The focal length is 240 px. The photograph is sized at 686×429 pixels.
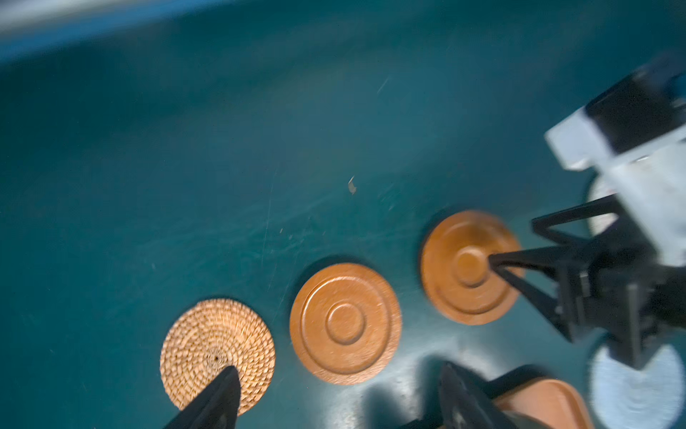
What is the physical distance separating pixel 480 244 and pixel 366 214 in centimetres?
12.5

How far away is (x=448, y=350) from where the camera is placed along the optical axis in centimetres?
25.4

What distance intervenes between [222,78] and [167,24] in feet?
0.259

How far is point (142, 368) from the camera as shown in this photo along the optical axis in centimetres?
23.2

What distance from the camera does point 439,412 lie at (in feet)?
0.816

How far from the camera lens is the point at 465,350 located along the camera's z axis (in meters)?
0.255

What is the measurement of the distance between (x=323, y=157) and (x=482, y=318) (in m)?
0.229

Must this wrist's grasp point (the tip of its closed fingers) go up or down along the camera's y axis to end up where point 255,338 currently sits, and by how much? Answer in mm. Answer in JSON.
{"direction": "down", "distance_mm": 44}

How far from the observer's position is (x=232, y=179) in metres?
0.251

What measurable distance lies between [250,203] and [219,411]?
201mm

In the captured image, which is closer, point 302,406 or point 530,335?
point 302,406

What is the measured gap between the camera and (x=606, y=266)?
0.150 m

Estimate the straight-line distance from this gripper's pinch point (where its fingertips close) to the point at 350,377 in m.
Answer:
0.164

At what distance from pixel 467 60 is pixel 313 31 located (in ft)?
0.590

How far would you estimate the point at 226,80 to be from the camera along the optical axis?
0.845 ft

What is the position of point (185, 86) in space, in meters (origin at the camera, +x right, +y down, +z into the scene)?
(-0.162, -0.147, 0.254)

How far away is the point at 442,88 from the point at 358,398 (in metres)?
0.327

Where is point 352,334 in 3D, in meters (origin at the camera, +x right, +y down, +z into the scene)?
(0.014, 0.093, 0.242)

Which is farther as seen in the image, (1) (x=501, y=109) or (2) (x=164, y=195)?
(1) (x=501, y=109)

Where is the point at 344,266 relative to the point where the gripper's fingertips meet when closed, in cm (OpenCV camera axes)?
(0.7, -2.1, 15.3)

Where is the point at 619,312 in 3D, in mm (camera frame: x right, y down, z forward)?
(155, 39, 132)

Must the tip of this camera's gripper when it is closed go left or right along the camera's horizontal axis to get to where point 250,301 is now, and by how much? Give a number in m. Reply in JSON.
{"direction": "left", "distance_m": 0.088}

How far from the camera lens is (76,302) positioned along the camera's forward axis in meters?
0.232

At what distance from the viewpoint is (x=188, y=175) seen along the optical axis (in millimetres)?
248

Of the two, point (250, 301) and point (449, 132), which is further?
point (449, 132)
